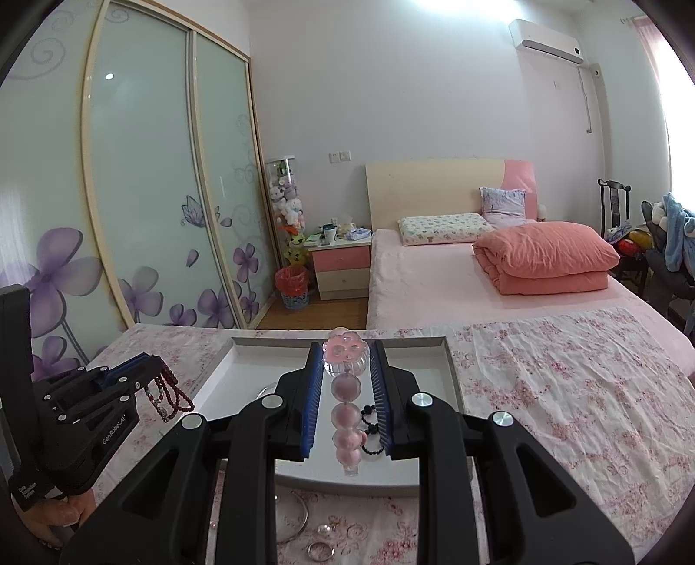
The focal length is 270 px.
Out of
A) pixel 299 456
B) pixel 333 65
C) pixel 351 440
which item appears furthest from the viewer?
pixel 333 65

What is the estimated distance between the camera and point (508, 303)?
974 millimetres

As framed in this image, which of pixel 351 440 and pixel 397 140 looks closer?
pixel 351 440

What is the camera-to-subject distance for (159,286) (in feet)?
3.426

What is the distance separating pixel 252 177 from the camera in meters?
1.969

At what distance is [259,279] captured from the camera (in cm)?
205.5

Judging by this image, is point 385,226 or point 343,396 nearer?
point 343,396

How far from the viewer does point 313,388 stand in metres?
0.090

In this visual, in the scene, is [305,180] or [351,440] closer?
[351,440]

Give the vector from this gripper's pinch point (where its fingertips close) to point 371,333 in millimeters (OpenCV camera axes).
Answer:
(39, 46, 297)

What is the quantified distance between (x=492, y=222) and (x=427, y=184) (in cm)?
59.7

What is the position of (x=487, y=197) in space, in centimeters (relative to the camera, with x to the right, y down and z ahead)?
(110.8, -66.8, 183.0)

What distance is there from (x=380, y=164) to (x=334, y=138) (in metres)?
0.437

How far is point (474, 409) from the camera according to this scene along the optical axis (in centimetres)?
25.5

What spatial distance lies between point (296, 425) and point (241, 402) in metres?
0.290

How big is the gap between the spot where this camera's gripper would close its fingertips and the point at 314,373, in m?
0.035

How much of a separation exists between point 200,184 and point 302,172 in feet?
3.192

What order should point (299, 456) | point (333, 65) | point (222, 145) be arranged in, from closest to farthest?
point (299, 456), point (222, 145), point (333, 65)

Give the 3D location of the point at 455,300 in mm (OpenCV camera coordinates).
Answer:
(456, 78, 1061)

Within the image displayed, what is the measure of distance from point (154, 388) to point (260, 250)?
1885mm

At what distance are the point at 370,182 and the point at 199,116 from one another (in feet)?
4.476

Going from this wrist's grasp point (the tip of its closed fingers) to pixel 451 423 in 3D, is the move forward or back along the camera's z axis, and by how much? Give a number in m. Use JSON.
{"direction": "back", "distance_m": 0.065}

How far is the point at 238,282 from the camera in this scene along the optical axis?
1732 millimetres

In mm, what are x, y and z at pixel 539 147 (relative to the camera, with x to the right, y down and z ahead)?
(1727, -1210, 1714)

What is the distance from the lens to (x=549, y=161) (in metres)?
1.745

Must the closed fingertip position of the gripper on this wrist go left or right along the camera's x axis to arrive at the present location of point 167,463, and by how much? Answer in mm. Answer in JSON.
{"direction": "left", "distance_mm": 51}

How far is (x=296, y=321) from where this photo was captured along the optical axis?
191.8 centimetres
